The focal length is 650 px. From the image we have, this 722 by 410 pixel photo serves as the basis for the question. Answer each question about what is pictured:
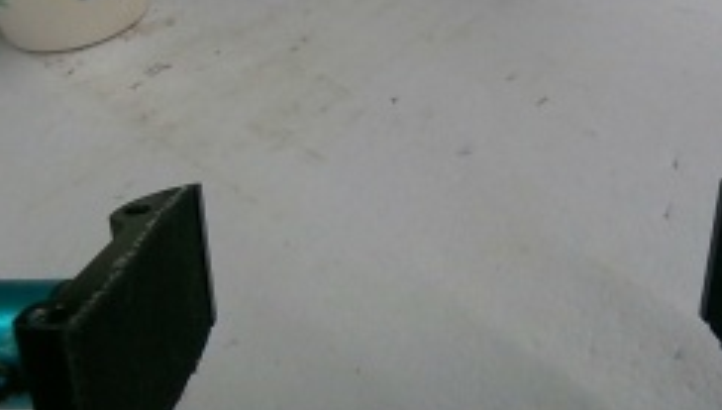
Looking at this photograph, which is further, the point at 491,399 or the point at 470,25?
the point at 470,25

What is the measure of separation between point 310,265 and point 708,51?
5.77 inches

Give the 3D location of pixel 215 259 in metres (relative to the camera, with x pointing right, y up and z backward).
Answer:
(-0.035, -0.013, -0.160)

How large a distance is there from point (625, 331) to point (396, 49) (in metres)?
0.123

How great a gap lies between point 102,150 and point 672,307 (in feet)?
0.521

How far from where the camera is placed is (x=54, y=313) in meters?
0.067

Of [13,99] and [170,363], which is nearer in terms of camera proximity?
[170,363]

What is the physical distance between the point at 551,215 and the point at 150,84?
0.447 ft

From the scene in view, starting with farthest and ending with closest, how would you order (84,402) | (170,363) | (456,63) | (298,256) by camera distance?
(456,63) → (298,256) → (170,363) → (84,402)

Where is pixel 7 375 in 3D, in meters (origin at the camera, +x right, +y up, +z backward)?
(-0.038, -0.018, -0.071)

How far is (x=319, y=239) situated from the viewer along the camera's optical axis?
161 mm

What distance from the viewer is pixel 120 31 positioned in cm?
24.0

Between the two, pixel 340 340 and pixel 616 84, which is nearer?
pixel 340 340

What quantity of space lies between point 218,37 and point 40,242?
9.9cm

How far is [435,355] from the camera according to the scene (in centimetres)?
13.6

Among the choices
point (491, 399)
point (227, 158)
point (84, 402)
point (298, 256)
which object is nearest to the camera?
point (84, 402)

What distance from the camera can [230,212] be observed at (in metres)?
0.170

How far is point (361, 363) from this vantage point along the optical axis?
13.6 cm

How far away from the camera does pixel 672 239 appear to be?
0.492 feet

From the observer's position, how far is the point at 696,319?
0.443ft

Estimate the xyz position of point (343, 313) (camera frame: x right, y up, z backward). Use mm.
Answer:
(-4, -24, -145)

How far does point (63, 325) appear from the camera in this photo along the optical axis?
0.211 feet
